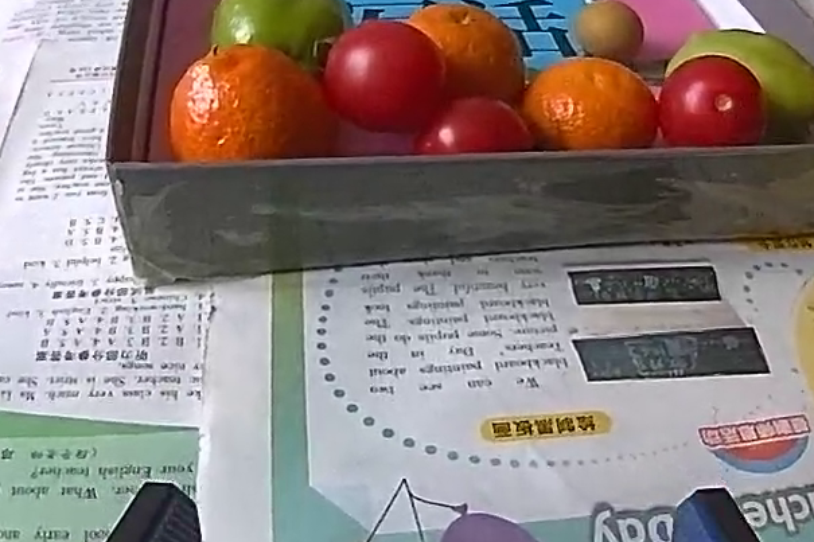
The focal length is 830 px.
1. Should the red tomato @ (381, 74) go down or up in the frame in order to reach the shallow grey box @ (194, 219)?
(A) up
(B) down
(B)
2. Choose right or left: which side of the shallow grey box @ (194, 219) is the green fruit @ (793, 86) on in the image?
(A) left
(B) right
(B)
3. Does the green fruit @ (793, 86) appear to the left or to the right of the red tomato @ (381, 74) in the frame?
(A) right
(B) left
(A)
4. Is the width of the red tomato @ (381, 74) too great for fingers that open to 2 centimeters?
(A) No
(B) Yes
(B)
